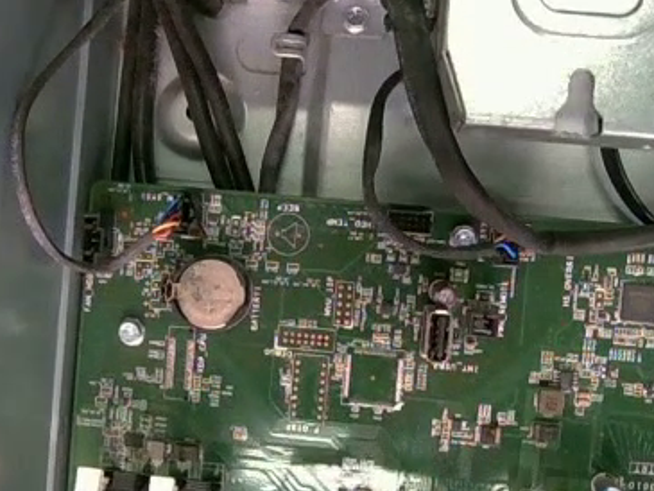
Input: Where along the depth axis is the surface at (11, 111), counting from the camera? Give it in cm. Roughly is fine. Leave out the unit.
Output: 17
Input: is the surface at (176, 370) further away than 30 centimetres from cam
Output: nope
Input: What's the distance to the surface at (309, 194) from the camera position? Give it in cm. Roughly is fine. Leave out the unit.
Output: 22
Input: For this image, determine the depth of the surface at (454, 350). Give it in cm. Roughly is fine. Leave out the unit.
Output: 20
